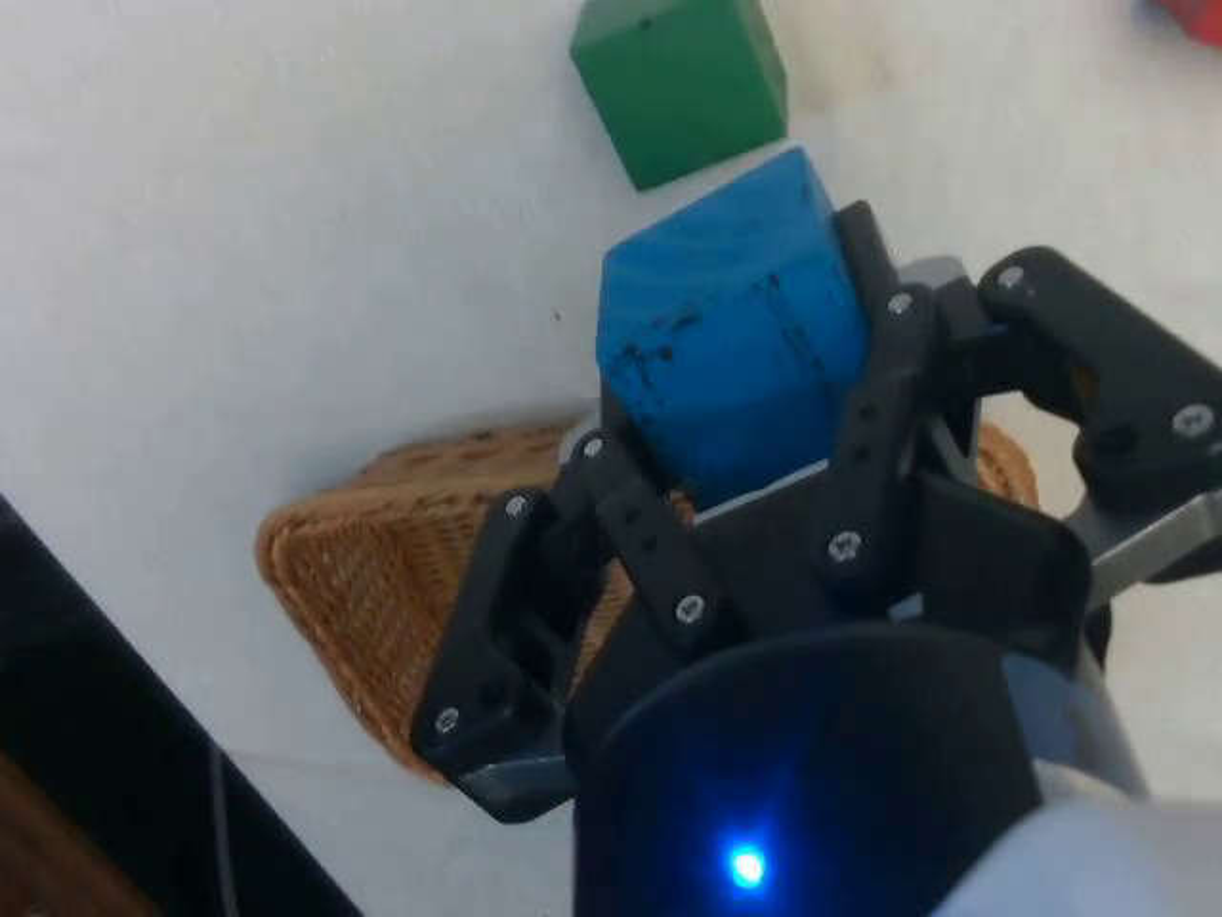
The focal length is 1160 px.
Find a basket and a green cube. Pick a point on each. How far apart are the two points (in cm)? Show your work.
Basket: at (375, 583), depth: about 51.7 cm
Green cube: at (682, 81), depth: about 34.1 cm
Gap in the image plane: about 20.6 cm
Depth gap = 51.7 - 34.1 = 17.6 cm
Total distance = sqrt(gap in the image plane^2 + depth gap^2) = sqrt(20.6^2 + 17.6^2) = 27.1 cm
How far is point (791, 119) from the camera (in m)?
0.397
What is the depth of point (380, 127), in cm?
41.1
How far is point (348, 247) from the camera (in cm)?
44.4
